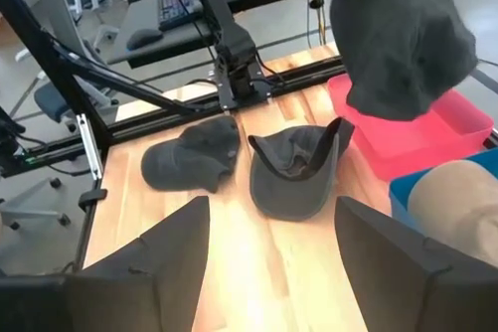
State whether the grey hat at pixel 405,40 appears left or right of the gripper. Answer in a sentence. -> In the photo, the grey hat at pixel 405,40 is found to the right of the gripper.
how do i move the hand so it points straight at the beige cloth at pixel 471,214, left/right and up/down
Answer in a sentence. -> In the wrist camera view, aligning the jaws with the beige cloth takes a move of 10.8in to the right and 6.1in down.
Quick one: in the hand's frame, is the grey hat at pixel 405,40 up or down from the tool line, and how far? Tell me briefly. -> It's 2.0in up in the gripper's frame.
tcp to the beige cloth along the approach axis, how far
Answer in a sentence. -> In the gripper's forward direction, the gap from the tips to the beige cloth measures 10.0in.
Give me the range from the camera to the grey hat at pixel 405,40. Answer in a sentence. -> The distance from the camera to the grey hat at pixel 405,40 is 15.4in.
